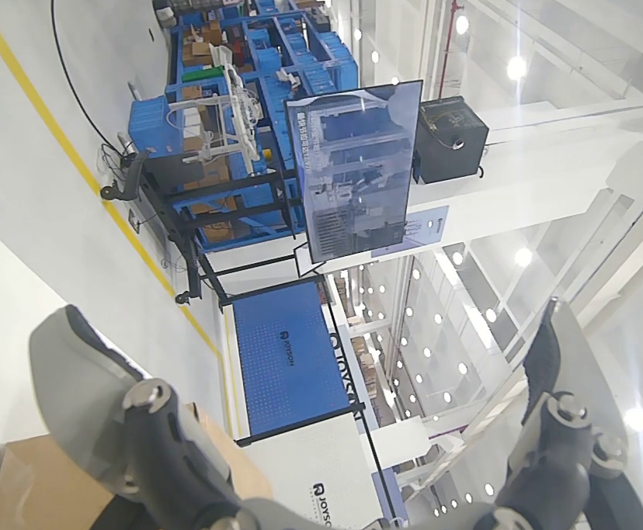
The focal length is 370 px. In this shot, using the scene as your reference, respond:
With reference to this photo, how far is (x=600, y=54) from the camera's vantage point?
391.4 cm

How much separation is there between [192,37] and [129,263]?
3.407 metres

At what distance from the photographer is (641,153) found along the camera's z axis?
3.536m

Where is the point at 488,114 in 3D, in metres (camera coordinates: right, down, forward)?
(1.757, -1.605, 3.815)

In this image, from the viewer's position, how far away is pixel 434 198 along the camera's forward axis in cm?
343.4

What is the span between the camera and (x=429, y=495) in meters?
7.159

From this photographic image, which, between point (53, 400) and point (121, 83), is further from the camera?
point (121, 83)

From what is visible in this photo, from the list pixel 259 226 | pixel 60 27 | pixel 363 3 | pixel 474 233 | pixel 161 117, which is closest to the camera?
pixel 60 27

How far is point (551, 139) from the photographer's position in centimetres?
359.9

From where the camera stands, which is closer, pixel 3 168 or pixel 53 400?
pixel 53 400

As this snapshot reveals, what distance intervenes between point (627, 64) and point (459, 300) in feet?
13.324

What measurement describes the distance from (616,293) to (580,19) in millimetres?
3359

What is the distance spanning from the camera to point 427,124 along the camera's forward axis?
3.312 m

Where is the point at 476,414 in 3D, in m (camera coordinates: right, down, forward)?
(2.827, 2.751, 6.366)

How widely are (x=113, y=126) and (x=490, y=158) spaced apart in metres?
3.160

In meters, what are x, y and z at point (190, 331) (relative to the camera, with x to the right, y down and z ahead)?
(-0.983, 0.506, 2.909)

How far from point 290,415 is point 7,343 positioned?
314.4 cm

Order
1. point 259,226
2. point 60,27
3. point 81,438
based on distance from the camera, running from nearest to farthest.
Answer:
1. point 81,438
2. point 60,27
3. point 259,226

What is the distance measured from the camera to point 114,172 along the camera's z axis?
7.561ft

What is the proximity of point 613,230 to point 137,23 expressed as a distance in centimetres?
541.8

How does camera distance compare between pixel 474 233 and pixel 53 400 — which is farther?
pixel 474 233

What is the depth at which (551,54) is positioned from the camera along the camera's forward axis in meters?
4.101

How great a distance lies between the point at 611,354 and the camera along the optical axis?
4.656 m
